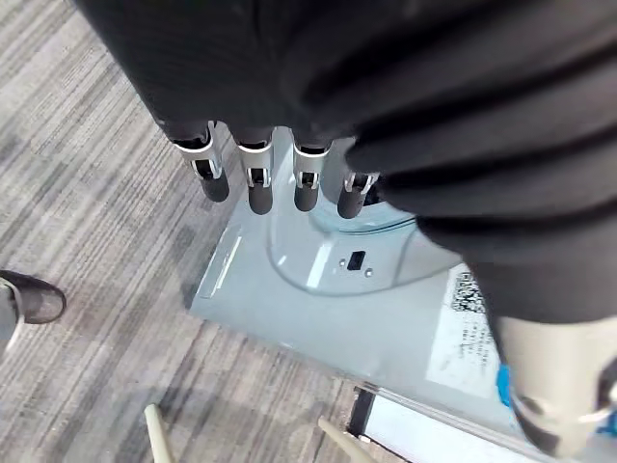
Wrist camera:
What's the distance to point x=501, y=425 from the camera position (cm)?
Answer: Looks like 12 cm.
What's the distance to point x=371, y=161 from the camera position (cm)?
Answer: Looks like 7 cm.
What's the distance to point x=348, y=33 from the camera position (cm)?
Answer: Looks like 5 cm.
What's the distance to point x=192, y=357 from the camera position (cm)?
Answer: Looks like 54 cm.
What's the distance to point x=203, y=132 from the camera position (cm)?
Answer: Looks like 11 cm.
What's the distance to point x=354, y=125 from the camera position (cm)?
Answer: Looks like 6 cm.
